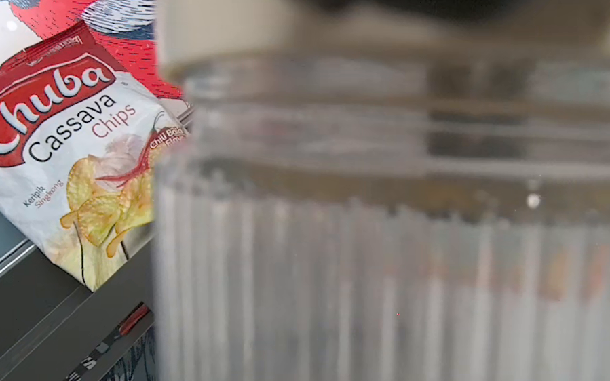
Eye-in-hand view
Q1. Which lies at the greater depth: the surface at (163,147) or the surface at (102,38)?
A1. The surface at (102,38).

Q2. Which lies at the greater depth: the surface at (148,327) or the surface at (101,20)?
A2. The surface at (101,20).

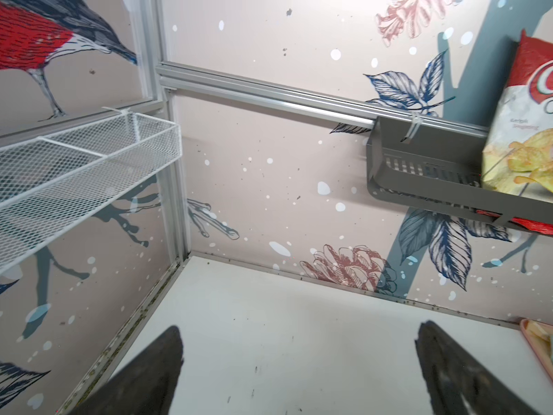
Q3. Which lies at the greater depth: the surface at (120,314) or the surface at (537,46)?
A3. The surface at (120,314).

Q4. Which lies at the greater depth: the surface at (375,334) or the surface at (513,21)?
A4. The surface at (375,334).

